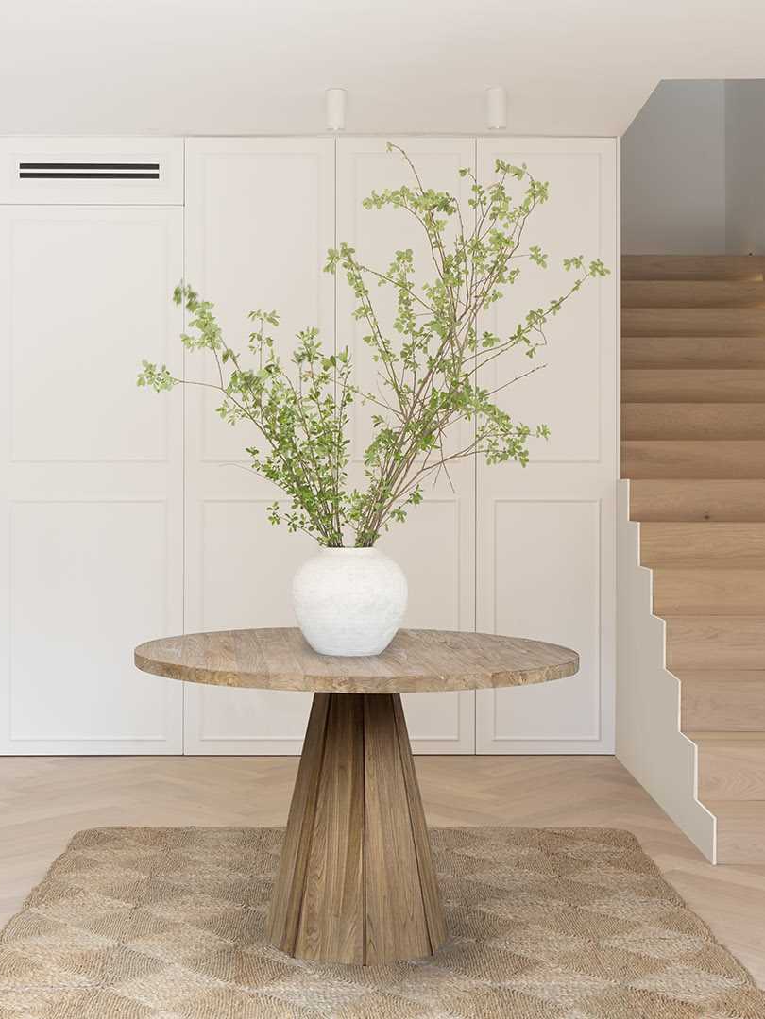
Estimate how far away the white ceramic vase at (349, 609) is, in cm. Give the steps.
Edge pixels: (291, 600), (407, 600)
Actual size ≈ 26.3 cm
Size in pixels = 407 - 291 = 116 px
Focal length ≈ 1170 px
Depth = focal length · actual size / size in pixels = 1170 · 26.3 / 116 = 265.3 cm
